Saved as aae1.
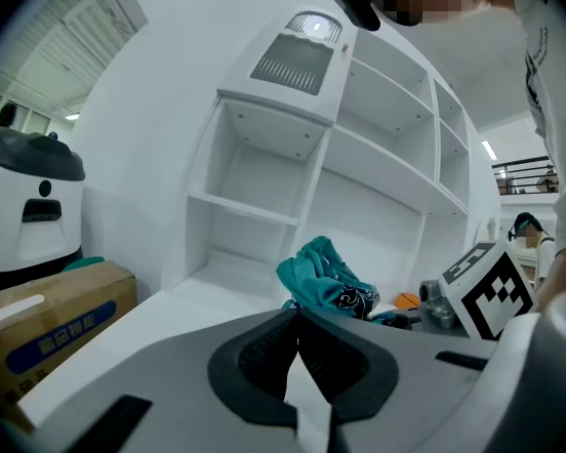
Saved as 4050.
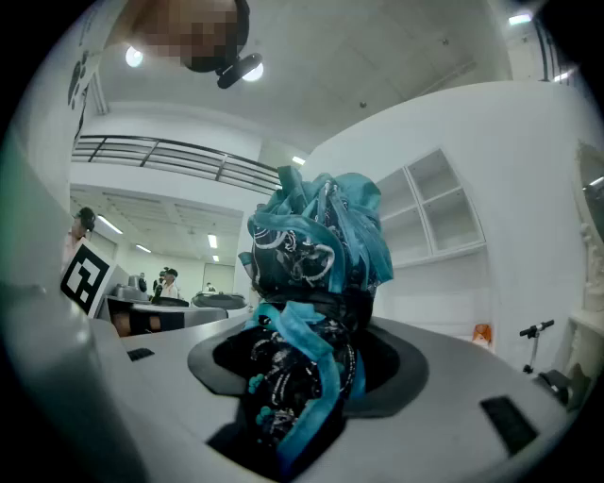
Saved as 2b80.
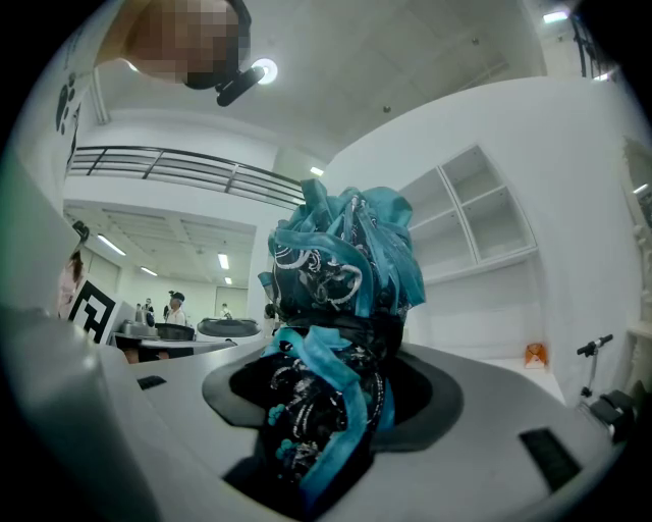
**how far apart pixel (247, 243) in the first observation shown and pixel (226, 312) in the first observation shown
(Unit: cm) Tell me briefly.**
Around 27.6cm.

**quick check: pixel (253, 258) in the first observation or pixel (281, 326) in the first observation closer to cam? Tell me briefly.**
It looks like pixel (281, 326) in the first observation is nearer.

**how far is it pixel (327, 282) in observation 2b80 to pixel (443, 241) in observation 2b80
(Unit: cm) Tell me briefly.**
I get 119.7cm.

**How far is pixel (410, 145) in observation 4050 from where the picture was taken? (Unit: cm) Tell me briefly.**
The camera is 95.1cm from pixel (410, 145) in observation 4050.

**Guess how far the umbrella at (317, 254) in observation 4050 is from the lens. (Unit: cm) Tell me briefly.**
About 8.5cm.

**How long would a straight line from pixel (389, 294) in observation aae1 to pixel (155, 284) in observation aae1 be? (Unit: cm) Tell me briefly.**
It's about 111.7cm.

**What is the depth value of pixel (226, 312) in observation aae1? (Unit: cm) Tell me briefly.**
That's 34.4cm.

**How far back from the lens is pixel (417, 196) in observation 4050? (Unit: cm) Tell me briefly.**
It's roughly 76.8cm from the lens.

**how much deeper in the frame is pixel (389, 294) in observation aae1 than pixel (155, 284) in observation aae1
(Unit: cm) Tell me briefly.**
Pixel (389, 294) in observation aae1 is farther by 12.0cm.

